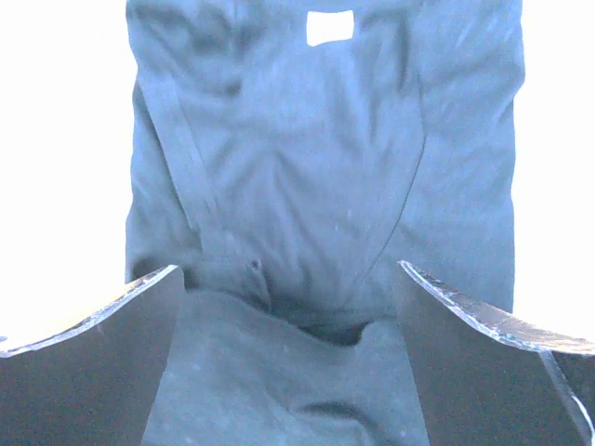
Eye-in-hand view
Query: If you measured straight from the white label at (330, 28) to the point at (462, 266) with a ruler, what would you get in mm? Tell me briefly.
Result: The distance is about 178 mm.
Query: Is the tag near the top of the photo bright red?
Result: No, the tag near the top is white, not red.
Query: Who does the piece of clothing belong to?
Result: I can't tell who owns it from the photo.
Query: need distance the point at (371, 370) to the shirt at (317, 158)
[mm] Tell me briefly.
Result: I get 135 mm.
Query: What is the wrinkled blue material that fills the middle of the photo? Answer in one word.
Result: Fabric
